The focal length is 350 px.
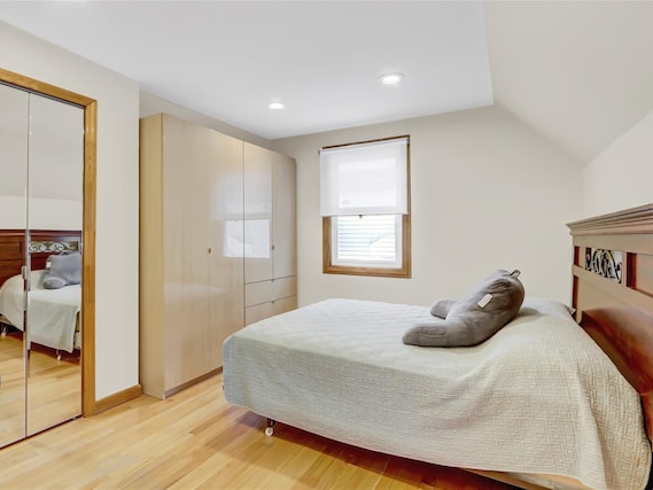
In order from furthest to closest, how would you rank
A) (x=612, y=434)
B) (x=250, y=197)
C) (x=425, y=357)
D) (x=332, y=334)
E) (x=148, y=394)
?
(x=250, y=197)
(x=148, y=394)
(x=332, y=334)
(x=425, y=357)
(x=612, y=434)

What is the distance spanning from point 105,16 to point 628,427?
304 centimetres

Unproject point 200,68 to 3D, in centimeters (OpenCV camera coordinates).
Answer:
(-90, -126, 248)

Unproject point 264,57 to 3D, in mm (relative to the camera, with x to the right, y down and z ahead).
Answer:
(-416, -1250, 2334)

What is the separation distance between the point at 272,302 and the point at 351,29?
2.75 metres

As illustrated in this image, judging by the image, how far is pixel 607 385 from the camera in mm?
1310

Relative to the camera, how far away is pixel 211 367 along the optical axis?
10.2 ft

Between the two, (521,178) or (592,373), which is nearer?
(592,373)

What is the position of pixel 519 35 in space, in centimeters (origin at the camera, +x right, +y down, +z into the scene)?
(95, -104, 175)

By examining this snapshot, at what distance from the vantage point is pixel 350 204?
13.0 feet

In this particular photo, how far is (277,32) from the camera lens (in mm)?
2052

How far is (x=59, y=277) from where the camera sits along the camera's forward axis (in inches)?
89.8

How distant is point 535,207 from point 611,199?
94 centimetres

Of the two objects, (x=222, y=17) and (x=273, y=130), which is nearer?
(x=222, y=17)

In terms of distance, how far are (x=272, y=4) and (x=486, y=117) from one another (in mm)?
2310

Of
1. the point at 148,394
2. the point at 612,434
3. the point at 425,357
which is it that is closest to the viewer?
the point at 612,434

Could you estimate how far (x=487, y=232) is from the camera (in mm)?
3312

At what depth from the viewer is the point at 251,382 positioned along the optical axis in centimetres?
211

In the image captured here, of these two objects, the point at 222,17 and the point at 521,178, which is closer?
the point at 222,17

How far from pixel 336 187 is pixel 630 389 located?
313 centimetres

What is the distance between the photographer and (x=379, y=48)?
2.25 meters

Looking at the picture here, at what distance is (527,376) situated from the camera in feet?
4.75

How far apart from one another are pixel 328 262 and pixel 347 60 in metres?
2.28
